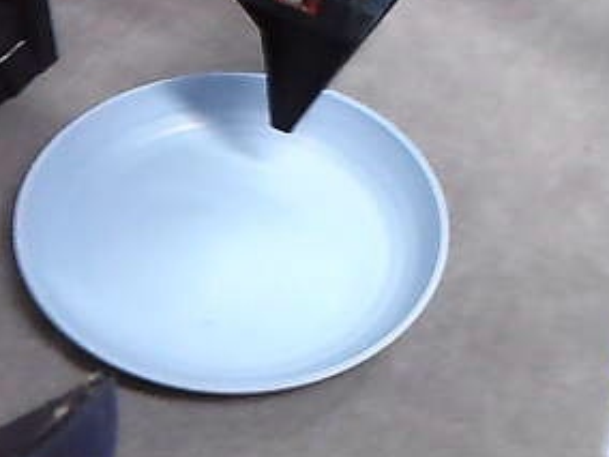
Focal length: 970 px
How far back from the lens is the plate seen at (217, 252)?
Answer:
475 mm
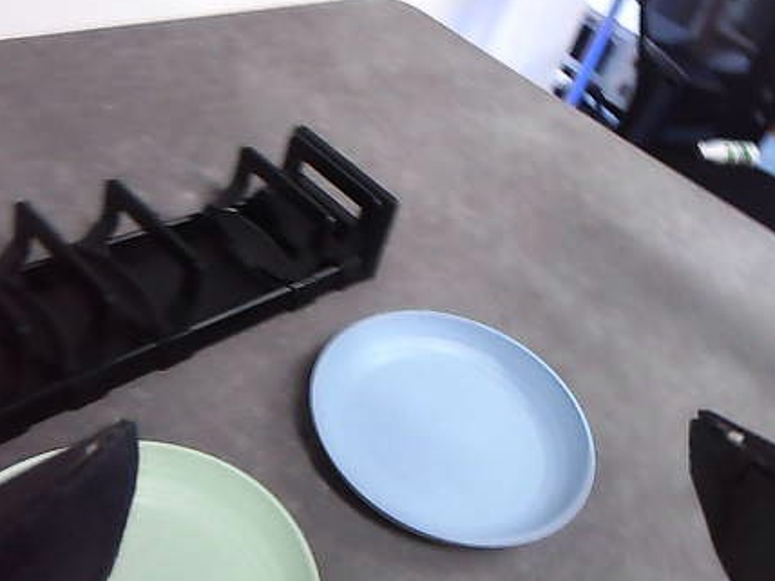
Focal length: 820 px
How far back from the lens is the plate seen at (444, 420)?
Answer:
577 mm
